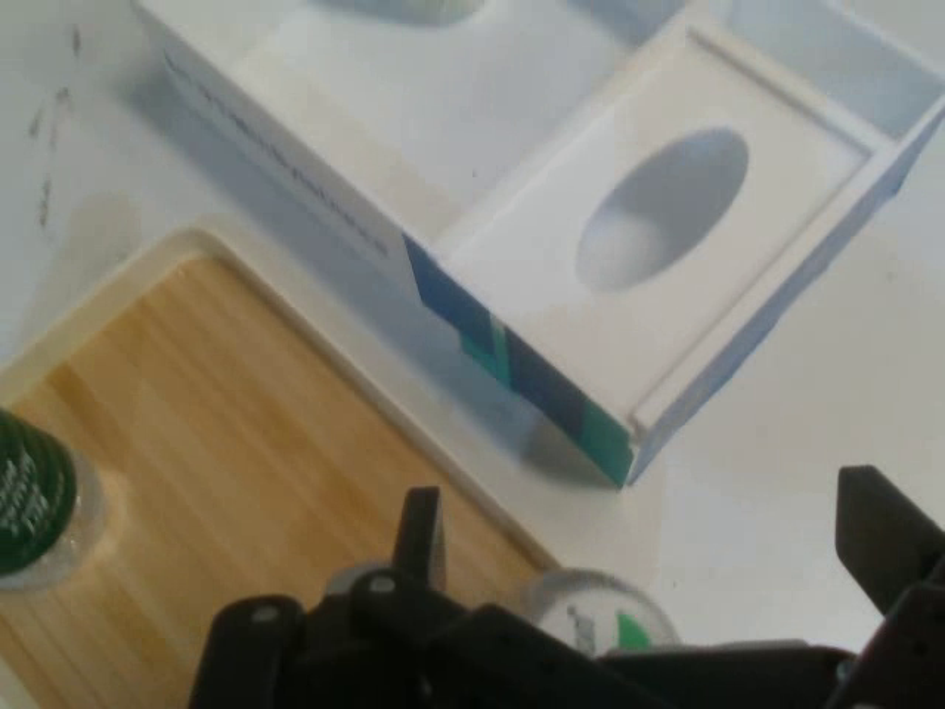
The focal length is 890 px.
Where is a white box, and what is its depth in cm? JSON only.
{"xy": [609, 185], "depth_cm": 35.4}
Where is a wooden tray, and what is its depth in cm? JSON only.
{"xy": [257, 479], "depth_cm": 39.0}
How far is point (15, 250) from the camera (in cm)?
43.8
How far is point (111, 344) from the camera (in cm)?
41.6
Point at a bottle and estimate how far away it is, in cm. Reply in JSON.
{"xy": [50, 488], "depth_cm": 33.8}
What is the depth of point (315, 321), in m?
0.415
